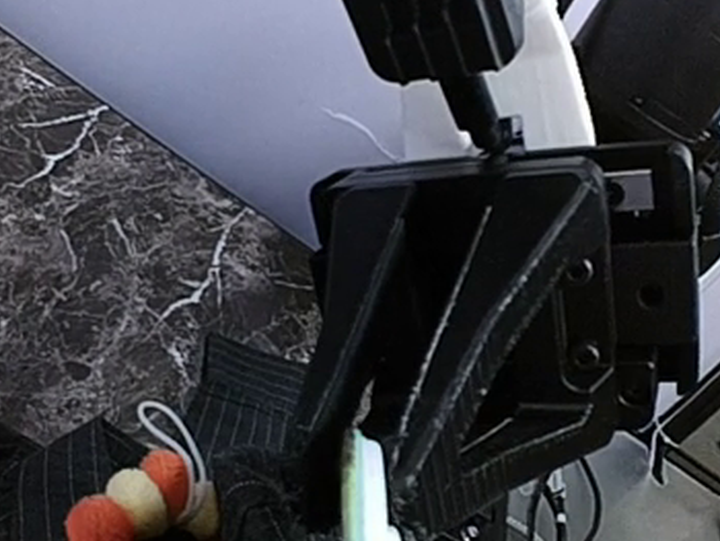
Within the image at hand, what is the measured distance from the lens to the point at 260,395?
48.5 centimetres

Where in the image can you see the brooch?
[114, 539]

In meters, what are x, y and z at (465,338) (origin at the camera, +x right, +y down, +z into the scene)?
(0.018, 0.012, 0.121)

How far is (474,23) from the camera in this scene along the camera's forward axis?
13.8 centimetres

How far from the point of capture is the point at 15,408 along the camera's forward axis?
363 mm

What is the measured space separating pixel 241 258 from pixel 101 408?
22.4 centimetres

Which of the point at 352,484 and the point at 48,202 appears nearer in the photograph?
the point at 352,484

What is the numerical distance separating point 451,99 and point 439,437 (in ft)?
0.28

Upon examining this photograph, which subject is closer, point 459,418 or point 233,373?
point 459,418

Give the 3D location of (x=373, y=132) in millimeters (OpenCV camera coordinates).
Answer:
(13, -132, 667)

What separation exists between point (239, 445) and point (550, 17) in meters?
0.35

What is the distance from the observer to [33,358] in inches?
15.59

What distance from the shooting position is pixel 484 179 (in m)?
0.15

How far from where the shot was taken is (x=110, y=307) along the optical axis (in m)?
0.47

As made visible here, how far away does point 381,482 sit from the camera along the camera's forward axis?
3.88 inches

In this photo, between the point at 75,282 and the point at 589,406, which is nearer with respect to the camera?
the point at 589,406

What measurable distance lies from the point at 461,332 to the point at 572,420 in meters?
0.05

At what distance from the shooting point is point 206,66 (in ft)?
2.20
